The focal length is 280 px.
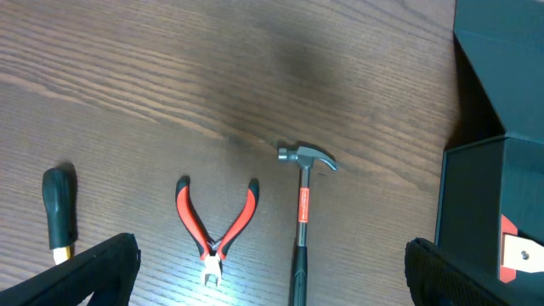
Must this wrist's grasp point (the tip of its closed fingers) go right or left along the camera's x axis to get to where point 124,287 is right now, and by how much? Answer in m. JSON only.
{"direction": "left", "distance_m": 0.047}

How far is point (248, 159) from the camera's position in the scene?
0.987ft

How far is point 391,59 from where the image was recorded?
1.111 ft

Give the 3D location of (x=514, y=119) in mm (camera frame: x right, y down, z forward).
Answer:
(225, -32, 256)

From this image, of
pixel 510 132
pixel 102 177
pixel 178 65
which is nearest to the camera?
pixel 510 132

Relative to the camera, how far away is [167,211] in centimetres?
28.3

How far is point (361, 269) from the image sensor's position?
29.1cm

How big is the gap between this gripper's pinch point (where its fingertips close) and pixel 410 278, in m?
0.05

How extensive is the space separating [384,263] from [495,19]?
35.1cm

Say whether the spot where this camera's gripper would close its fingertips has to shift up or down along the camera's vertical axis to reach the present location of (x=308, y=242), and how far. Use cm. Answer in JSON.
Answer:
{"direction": "down", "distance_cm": 6.0}

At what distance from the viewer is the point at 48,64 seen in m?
0.30

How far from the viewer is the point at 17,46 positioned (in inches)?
11.78

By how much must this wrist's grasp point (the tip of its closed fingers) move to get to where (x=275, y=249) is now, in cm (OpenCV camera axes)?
(0.3, 6.6, 19.1)

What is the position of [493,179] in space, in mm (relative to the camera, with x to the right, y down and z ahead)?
(200, 24, 249)

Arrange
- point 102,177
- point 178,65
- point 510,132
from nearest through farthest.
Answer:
point 510,132 → point 102,177 → point 178,65

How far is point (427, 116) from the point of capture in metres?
0.33

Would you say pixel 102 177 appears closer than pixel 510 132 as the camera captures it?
No

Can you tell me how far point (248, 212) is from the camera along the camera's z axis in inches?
11.02

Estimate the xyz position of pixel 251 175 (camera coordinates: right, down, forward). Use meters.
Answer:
(-0.025, 0.024, 0.298)

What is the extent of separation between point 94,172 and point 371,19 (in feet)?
1.21

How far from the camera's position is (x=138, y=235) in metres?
0.28

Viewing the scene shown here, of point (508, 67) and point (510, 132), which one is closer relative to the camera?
point (510, 132)

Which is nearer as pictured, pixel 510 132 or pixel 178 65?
pixel 510 132

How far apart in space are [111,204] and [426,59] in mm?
400

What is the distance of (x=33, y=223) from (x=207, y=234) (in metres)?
0.17

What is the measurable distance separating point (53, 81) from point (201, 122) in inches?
6.50

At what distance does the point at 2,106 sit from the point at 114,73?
11.6cm
